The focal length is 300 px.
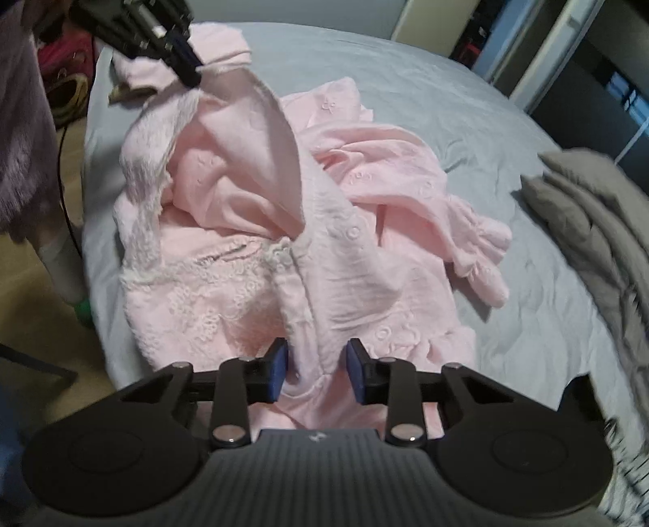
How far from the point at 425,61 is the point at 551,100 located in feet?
4.69

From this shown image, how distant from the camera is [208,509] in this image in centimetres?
3.5

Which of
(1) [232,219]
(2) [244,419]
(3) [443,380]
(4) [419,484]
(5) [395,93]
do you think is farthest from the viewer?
(5) [395,93]

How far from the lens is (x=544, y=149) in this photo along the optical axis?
927 millimetres

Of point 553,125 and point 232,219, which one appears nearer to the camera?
point 232,219

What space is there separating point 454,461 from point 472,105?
119.1cm

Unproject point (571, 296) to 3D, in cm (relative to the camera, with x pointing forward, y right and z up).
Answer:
(46.8, 52.1, -4.8)

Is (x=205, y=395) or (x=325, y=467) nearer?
(x=325, y=467)

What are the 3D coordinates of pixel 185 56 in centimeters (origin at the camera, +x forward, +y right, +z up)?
(19.4, -11.4, 18.4)

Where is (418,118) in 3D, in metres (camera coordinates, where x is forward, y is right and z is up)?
(0.659, 0.246, 0.383)

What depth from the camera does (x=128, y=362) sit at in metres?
0.21

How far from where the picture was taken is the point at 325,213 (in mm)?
161

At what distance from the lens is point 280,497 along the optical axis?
0.04 meters

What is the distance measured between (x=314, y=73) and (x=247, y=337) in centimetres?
74.4

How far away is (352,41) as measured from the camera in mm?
986

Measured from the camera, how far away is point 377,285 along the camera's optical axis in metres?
0.15

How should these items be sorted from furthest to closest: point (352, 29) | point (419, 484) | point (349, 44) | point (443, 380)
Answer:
point (352, 29) → point (349, 44) → point (443, 380) → point (419, 484)

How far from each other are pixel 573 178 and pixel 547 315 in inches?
16.13

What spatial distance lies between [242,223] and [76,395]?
809mm

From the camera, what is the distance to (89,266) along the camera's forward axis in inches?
9.50

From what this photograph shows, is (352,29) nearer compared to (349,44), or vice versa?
(349,44)

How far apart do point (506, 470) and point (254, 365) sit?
8.2cm

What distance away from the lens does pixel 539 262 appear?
486 mm
